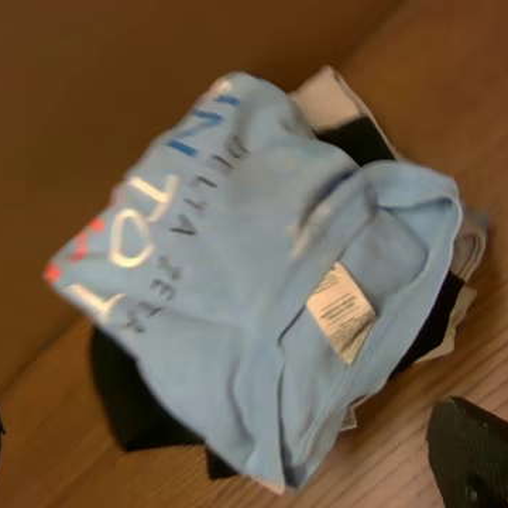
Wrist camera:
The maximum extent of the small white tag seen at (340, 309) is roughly 37 millimeters.
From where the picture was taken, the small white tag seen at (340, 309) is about 225 millimeters away.
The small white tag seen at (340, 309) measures 25 millimeters across.
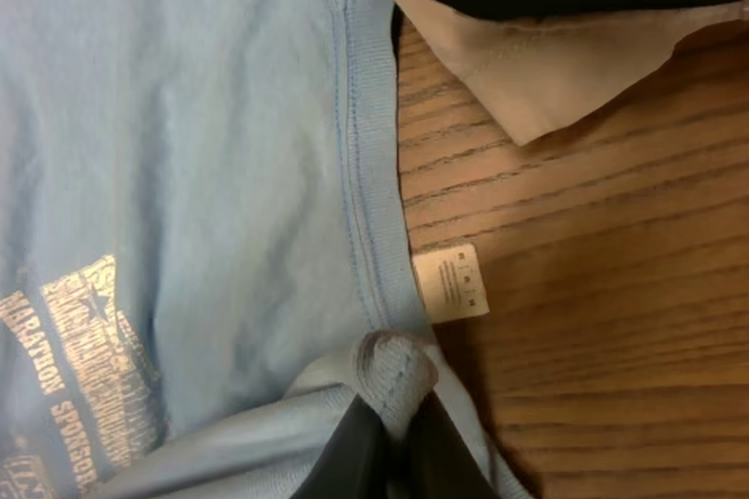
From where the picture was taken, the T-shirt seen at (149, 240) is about 222 millimeters away.
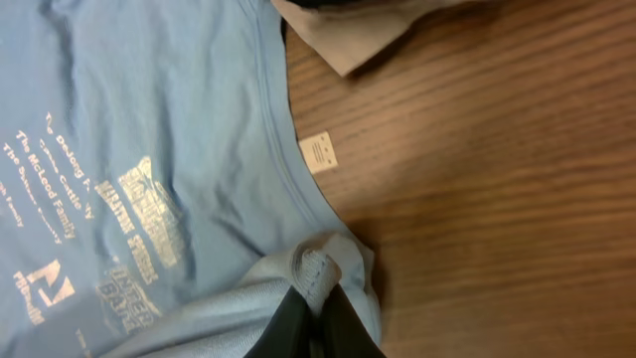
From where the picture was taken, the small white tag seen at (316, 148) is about 239 millimeters away.
